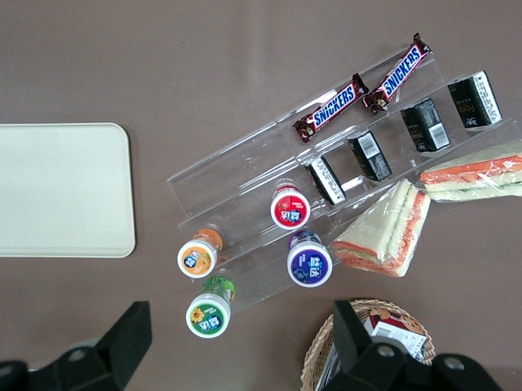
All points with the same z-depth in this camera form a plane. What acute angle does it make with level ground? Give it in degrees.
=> 9°
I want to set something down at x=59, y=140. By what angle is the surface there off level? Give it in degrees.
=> 0°
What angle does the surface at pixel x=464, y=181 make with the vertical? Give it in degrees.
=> 49°
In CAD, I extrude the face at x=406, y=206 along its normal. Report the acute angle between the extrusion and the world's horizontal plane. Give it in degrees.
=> 41°
